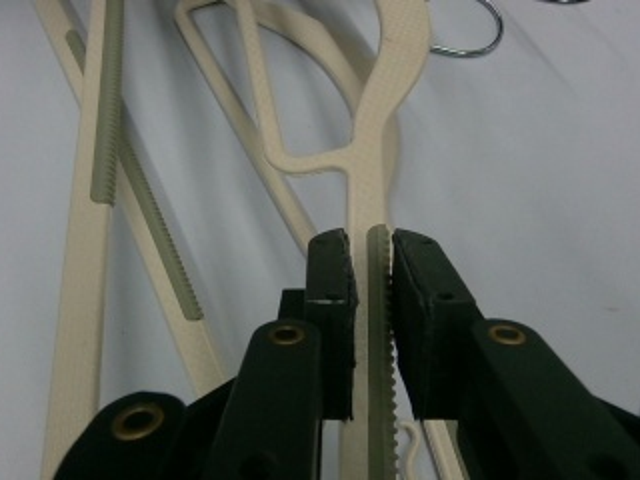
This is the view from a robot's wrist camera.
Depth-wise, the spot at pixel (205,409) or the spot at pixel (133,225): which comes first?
The spot at pixel (205,409).
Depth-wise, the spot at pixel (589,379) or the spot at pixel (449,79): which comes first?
The spot at pixel (589,379).
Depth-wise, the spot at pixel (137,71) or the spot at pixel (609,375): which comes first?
The spot at pixel (609,375).
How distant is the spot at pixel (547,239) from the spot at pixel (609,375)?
5.5cm.
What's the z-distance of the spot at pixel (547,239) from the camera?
17.6cm.
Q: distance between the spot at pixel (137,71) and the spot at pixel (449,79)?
14.6cm.
